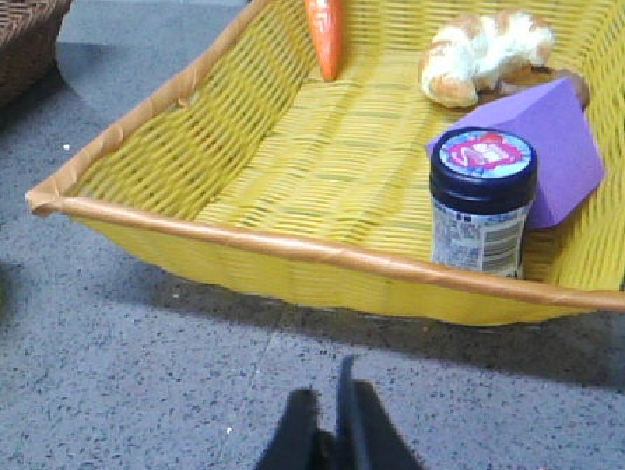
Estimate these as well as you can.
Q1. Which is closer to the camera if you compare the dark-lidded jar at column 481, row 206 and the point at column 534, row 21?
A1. dark-lidded jar at column 481, row 206

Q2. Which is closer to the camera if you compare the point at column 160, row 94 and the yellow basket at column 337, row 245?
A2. yellow basket at column 337, row 245

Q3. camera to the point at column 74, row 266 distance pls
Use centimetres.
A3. 40.7

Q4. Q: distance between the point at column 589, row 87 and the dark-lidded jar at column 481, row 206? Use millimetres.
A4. 251

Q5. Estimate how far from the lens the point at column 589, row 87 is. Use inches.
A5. 19.7

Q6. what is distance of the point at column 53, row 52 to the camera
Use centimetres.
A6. 63.8

